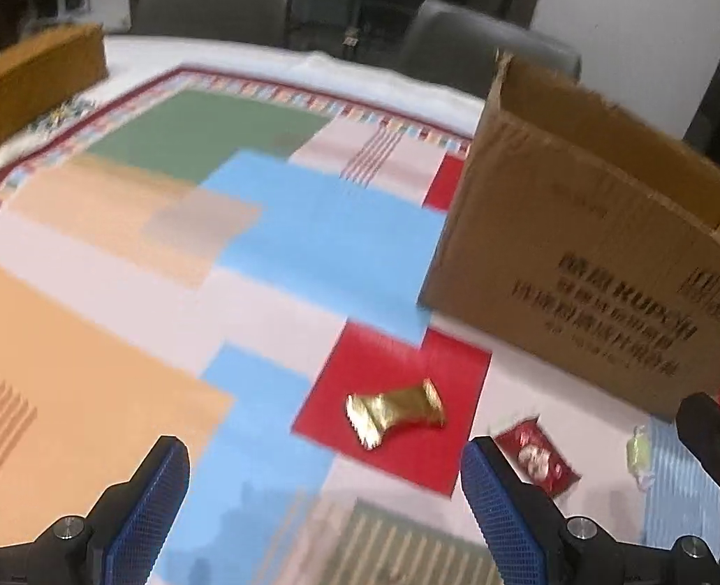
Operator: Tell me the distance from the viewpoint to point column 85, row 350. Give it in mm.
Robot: Around 231 mm.
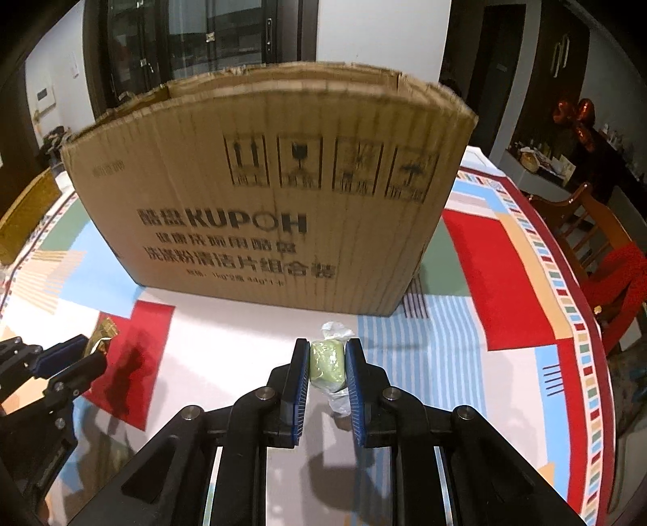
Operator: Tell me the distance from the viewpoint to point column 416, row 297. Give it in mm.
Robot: Around 198 mm.
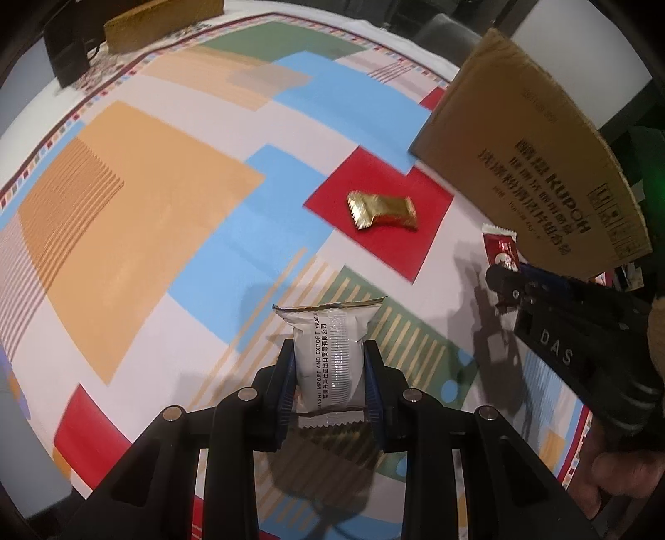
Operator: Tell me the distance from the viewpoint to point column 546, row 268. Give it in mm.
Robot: Around 201 mm.
